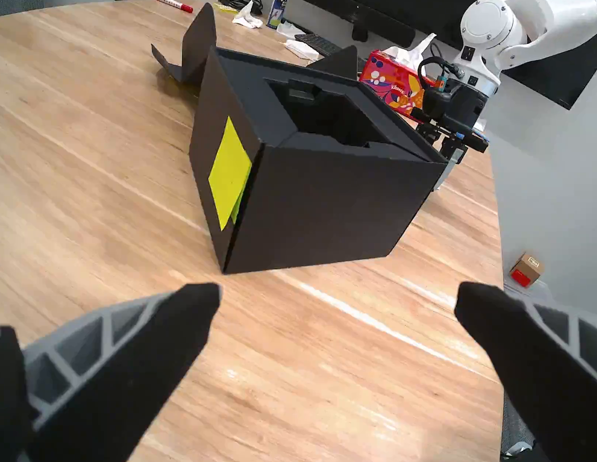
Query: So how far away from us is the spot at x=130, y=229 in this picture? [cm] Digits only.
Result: 36.8
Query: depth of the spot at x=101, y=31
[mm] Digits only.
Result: 717
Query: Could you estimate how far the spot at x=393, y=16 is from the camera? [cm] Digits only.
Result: 114.0
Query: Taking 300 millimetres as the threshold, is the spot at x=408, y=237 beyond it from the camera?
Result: Yep.
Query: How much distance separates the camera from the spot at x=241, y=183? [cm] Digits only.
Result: 30.1
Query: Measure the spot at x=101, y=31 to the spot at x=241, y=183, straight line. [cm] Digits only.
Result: 68.8
